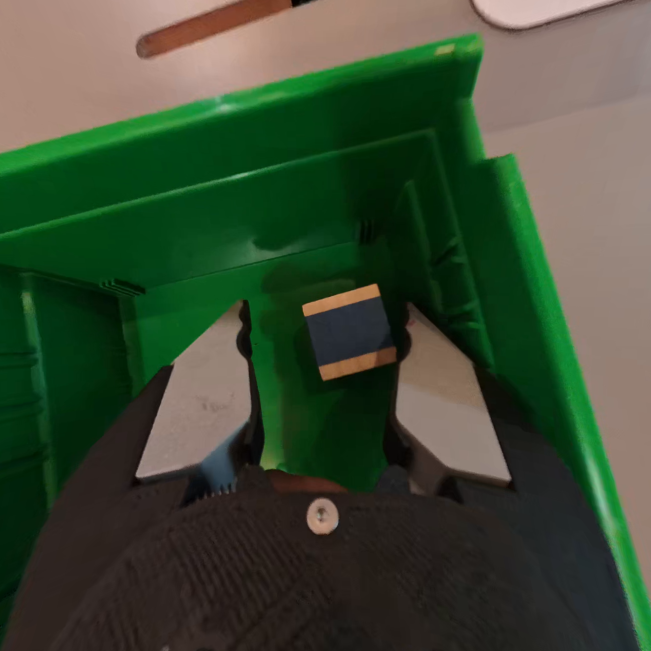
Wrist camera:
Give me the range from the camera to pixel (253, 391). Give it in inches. 3.2 inches
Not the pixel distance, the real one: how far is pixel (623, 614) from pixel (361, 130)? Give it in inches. 5.0 inches
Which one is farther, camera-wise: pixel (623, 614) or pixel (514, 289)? pixel (514, 289)
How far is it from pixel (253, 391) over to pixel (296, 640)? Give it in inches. 2.1 inches
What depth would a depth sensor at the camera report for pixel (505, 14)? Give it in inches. 6.8 inches
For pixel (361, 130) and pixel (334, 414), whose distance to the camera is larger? pixel (334, 414)
